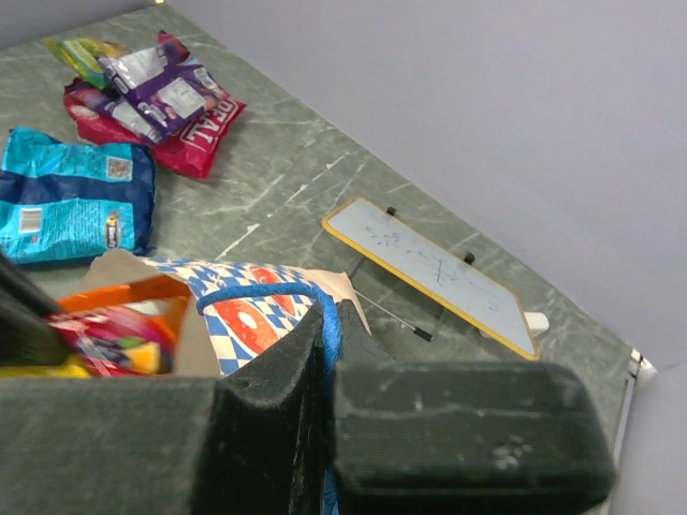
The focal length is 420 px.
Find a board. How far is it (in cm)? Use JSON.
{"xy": [376, 233], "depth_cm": 55.3}
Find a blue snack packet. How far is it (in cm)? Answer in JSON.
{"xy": [77, 201], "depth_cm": 50.3}
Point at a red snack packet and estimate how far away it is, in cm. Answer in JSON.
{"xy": [189, 152], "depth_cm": 60.6}
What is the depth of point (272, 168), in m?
0.691
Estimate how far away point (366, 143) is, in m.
0.782
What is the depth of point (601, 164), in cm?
57.3
